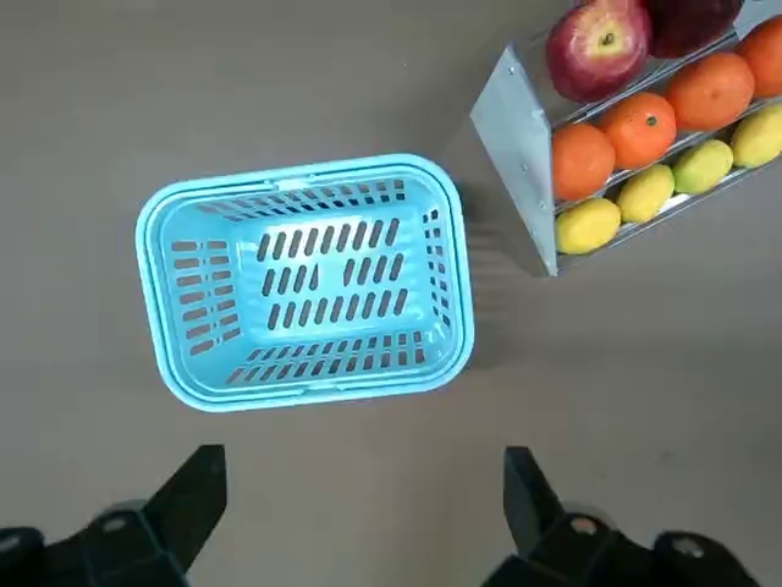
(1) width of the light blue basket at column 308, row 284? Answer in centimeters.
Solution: 31.8 cm.
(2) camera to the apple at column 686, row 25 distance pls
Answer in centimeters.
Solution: 36.7 cm.
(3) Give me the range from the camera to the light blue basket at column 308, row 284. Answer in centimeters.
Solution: 64.4 cm.
